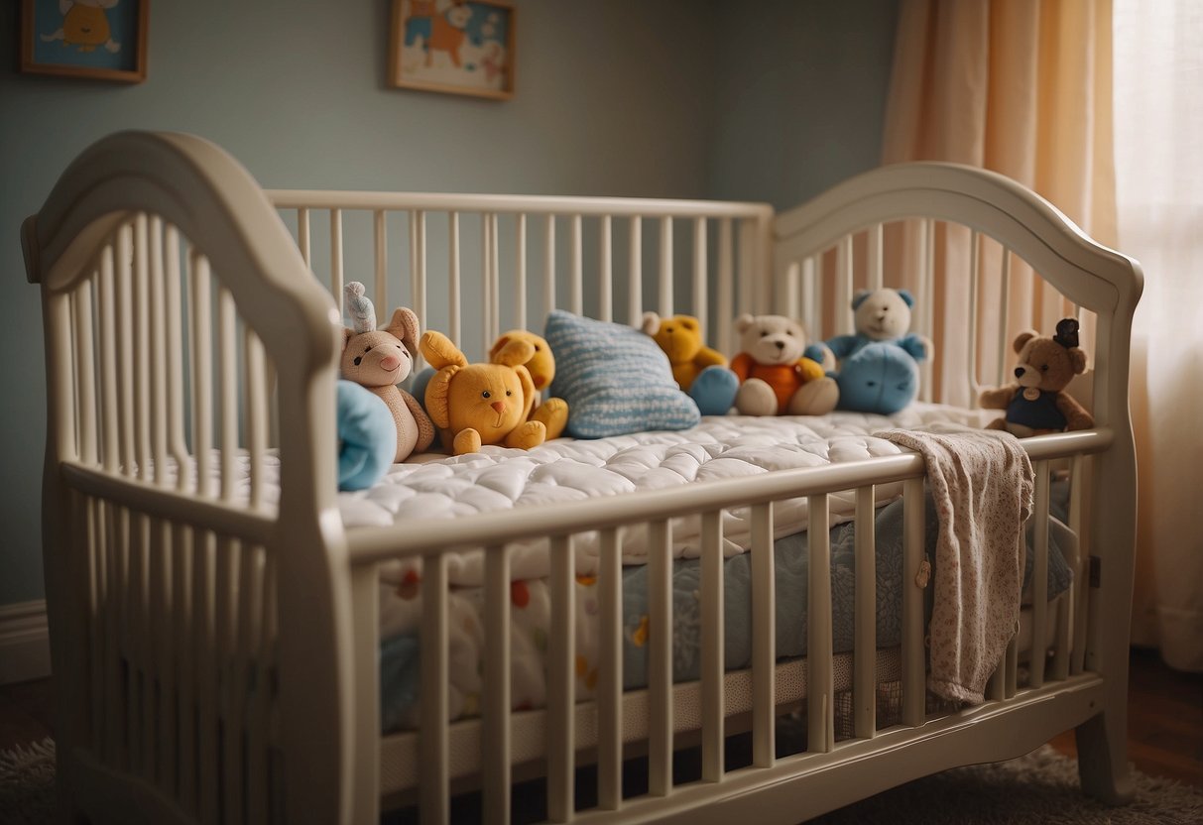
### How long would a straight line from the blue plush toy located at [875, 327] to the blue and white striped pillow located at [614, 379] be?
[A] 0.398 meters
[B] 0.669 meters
[B] 0.669 meters

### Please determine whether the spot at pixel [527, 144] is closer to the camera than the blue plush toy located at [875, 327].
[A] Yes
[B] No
[B] No

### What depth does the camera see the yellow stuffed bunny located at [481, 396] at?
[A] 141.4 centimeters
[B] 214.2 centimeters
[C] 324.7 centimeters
[C] 324.7 centimeters

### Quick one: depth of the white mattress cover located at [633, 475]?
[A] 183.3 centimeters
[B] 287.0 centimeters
[B] 287.0 centimeters

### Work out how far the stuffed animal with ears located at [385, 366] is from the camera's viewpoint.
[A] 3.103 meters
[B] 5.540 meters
[A] 3.103 meters

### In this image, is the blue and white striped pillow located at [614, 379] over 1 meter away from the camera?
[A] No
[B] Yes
[B] Yes

